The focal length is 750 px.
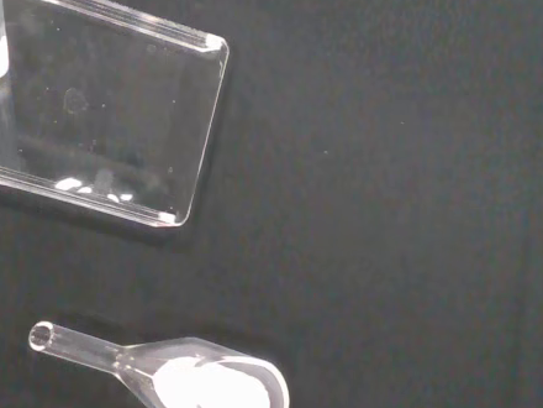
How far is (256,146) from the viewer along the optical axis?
0.35m

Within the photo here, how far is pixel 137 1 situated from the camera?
357 millimetres

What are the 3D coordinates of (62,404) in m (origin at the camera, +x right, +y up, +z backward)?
(-0.083, -0.079, -0.297)

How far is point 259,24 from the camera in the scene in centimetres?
37.3

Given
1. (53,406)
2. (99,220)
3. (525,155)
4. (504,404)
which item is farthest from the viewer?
(525,155)

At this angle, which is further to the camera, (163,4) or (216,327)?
(163,4)

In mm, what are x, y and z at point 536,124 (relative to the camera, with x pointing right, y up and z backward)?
(138, 42, -403)

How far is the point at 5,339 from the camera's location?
0.30 meters

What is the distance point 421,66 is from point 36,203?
20.5 centimetres

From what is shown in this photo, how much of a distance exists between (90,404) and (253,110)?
152 millimetres

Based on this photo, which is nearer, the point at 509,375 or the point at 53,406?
the point at 53,406

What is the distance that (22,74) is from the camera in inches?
12.98

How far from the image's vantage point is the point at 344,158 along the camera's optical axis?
365 millimetres

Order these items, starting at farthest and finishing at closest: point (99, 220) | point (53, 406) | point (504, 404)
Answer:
1. point (504, 404)
2. point (99, 220)
3. point (53, 406)

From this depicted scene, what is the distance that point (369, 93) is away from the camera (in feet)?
1.25

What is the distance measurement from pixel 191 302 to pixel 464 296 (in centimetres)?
13.1

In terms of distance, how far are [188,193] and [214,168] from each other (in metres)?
0.02

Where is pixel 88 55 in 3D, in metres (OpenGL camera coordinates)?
(-0.084, 0.068, -0.341)

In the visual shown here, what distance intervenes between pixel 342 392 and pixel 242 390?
0.05m

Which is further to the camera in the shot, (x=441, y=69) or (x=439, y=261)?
(x=441, y=69)

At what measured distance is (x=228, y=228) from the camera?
33.8 cm

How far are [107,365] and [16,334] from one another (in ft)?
0.13

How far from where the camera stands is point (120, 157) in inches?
13.07
